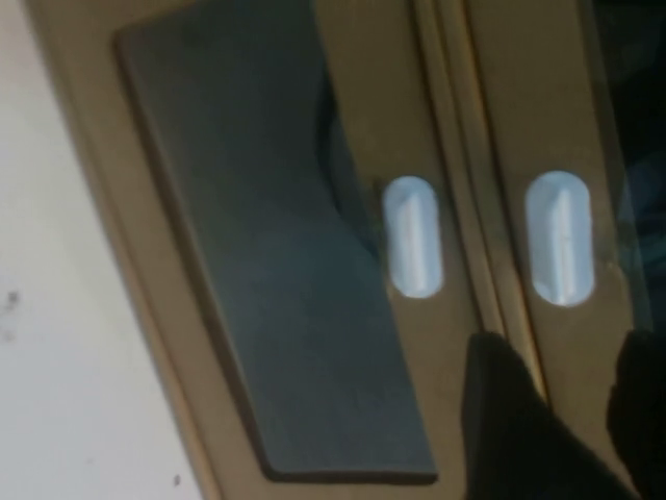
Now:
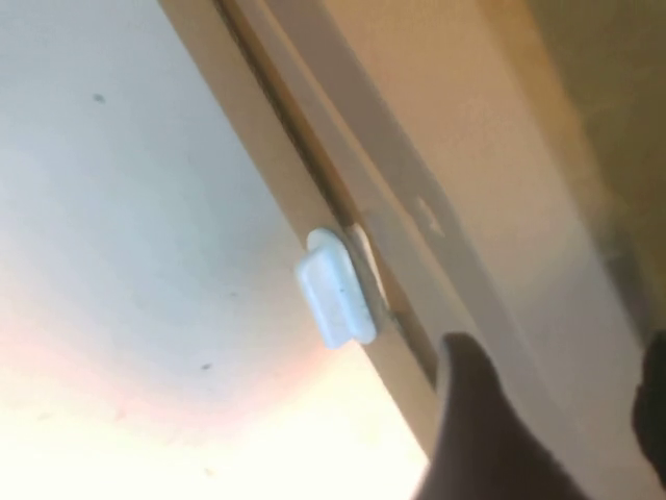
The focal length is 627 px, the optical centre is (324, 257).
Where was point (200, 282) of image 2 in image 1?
out of view
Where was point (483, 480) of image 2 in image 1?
on the gripper
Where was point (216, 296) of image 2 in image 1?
out of view
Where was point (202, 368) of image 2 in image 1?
out of view
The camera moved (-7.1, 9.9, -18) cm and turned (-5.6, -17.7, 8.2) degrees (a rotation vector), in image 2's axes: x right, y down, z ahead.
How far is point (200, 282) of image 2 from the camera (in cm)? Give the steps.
Match in image 1: out of view, so can't triangulate
Estimated depth ~ 29.7 cm
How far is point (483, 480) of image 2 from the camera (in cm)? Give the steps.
Match in image 1: it moves with the camera, so can't triangulate
Estimated depth ~ 6.4 cm
